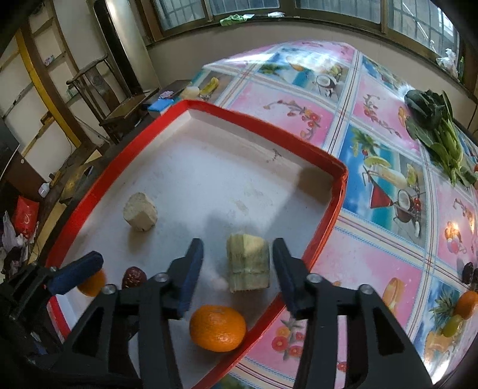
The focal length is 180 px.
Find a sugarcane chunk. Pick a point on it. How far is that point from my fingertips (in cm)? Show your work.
Where the fingertips would meet: at (238, 248), depth ≈ 12.9 cm
Sugarcane chunk: at (248, 251), depth ≈ 9.9 cm
Forward = object depth - fingertip depth = 9.9 - 12.9 = -3.0 cm
Right of the fingertips ≈ 0.5 cm
Down from the fingertips ≈ -0.6 cm
Total distance = sqrt(forward^2 + right^2 + down^2) = sqrt((-3.0)^2 + 0.5^2 + (-0.6)^2) = 3.1 cm
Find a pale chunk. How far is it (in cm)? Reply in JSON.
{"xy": [140, 212], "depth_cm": 12.8}
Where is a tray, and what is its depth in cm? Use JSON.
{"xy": [218, 172], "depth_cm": 16.3}
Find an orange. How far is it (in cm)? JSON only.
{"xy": [216, 327], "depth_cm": 7.8}
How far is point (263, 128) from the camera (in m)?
0.154
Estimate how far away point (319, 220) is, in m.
0.130
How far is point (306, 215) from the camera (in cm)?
13.3
